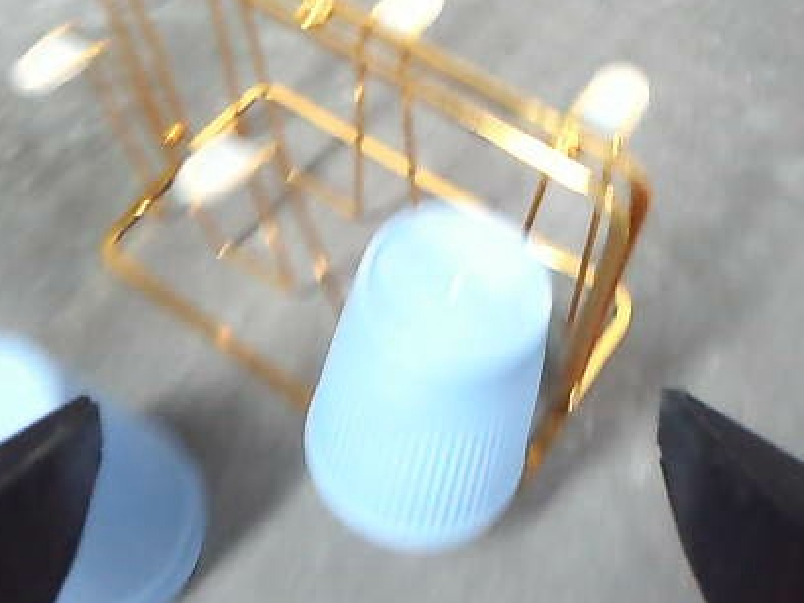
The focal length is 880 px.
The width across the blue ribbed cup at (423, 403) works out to 6.3 centimetres.
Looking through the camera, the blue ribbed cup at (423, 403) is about 24.7 centimetres away.
